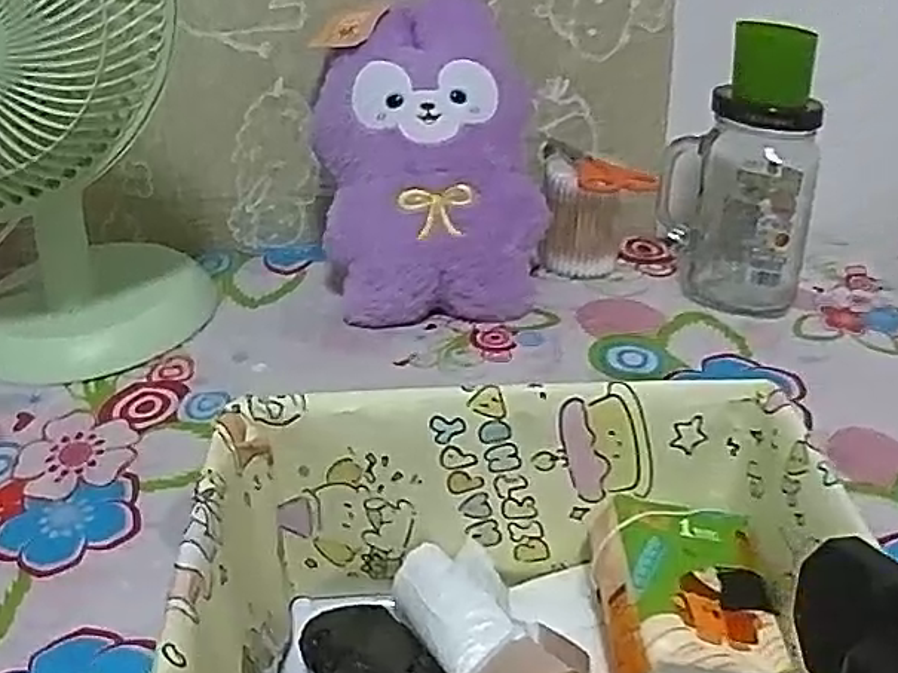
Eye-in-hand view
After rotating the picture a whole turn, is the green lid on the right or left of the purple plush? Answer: right
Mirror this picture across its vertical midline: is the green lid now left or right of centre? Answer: left
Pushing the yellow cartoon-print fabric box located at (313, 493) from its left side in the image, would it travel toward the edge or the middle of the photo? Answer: the middle
